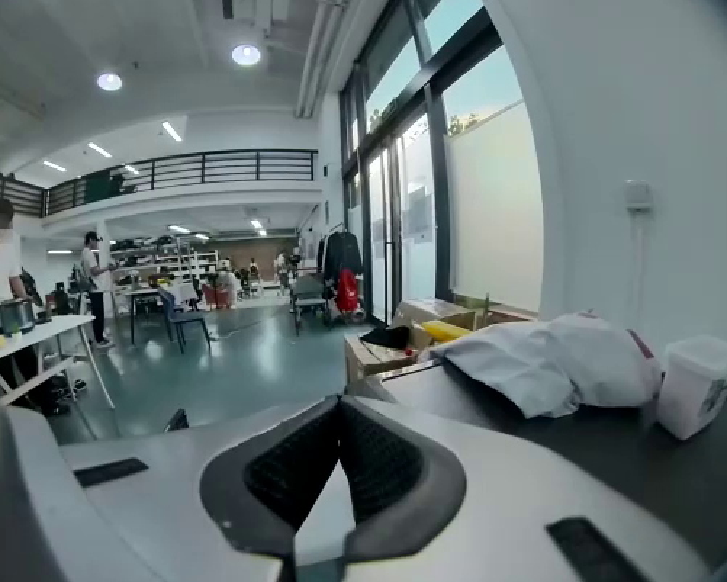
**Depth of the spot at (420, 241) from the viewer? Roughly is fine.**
2.1 m.

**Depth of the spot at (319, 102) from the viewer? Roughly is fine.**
4.1 m.

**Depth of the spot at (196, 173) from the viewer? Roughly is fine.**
3.9 m.

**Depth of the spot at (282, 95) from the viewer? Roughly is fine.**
4.1 m.

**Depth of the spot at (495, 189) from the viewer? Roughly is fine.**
1.3 m.

